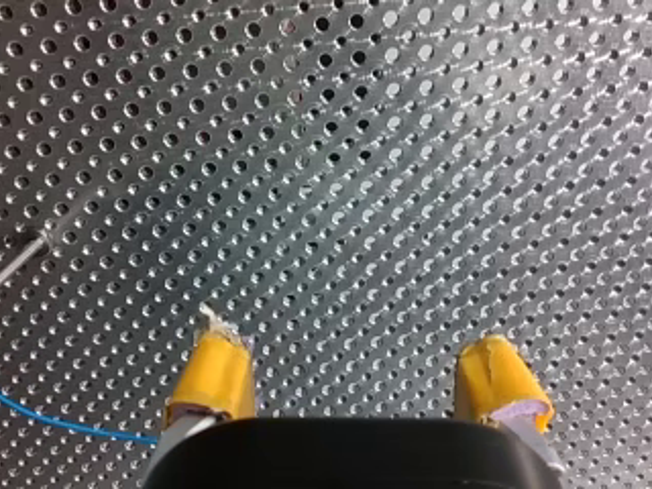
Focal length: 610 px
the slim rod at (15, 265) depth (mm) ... 378
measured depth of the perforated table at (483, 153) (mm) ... 389
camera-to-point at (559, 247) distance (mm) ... 414
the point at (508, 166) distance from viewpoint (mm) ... 392
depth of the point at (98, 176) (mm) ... 400
